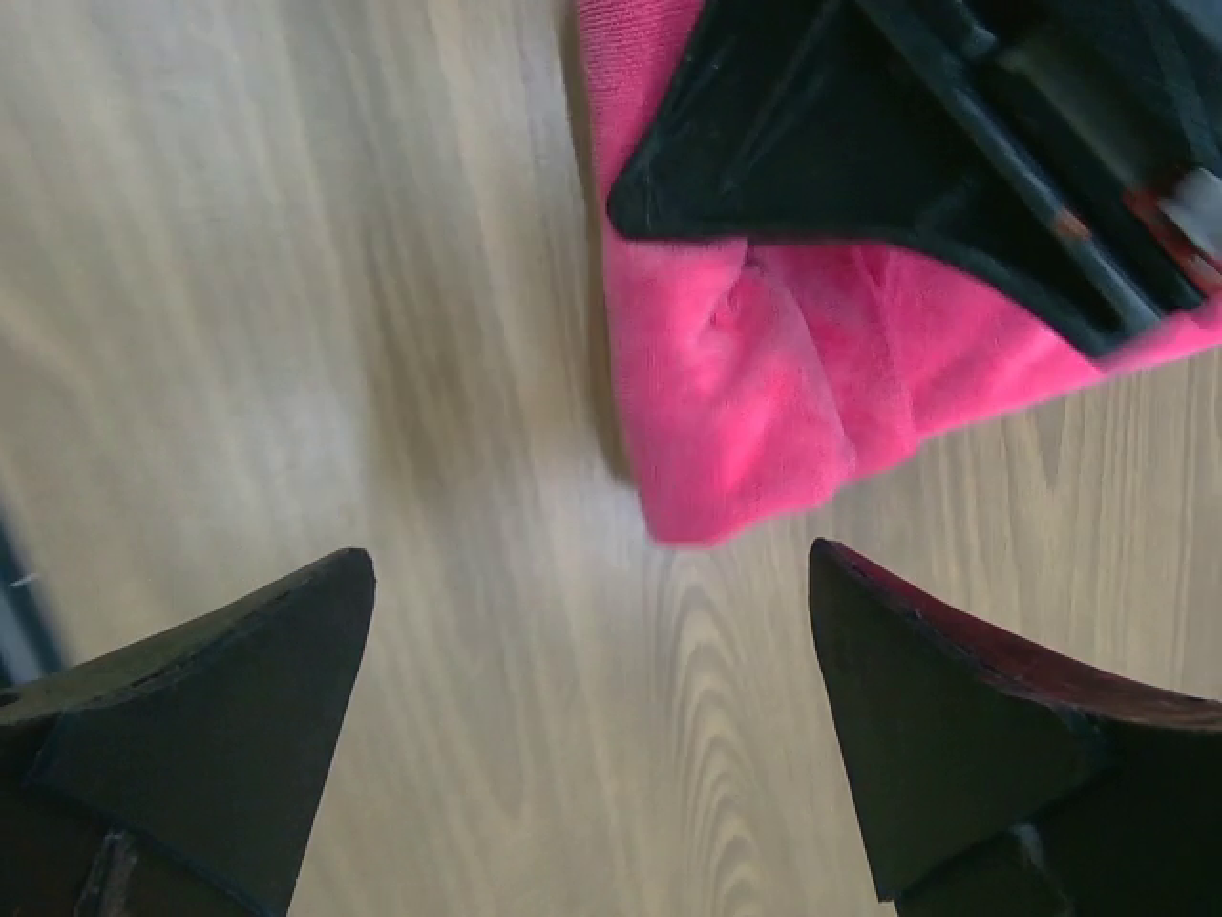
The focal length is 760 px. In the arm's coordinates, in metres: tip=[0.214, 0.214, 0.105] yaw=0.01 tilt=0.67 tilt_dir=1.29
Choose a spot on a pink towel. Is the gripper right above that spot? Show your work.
Pink towel: pixel (783, 371)
Where the gripper would land: (536, 465)
Gap right in the picture ~ 0.065 m
Gap up in the picture ~ 0.029 m
Picture right, in the arm's axes = (cos(yaw), sin(yaw)) = (cos(0.01), sin(0.01)) = (1.000, 0.010)
Picture up, in the arm's axes = (-sin(yaw), cos(yaw)) = (-0.010, 1.000)
Move = gap right * picture right + gap up * picture up = 0.065 * (1.000, 0.010) + 0.029 * (-0.010, 1.000) = (0.065, 0.030) m
Goal = tip + move = (0.214, 0.214) + (0.065, 0.030) = (0.279, 0.244) m
Distance to move = sqrt(0.065**2 + 0.030**2) = 0.072 m
Lined up (within 0.02 m)? 0.072 >= 0.02, so no
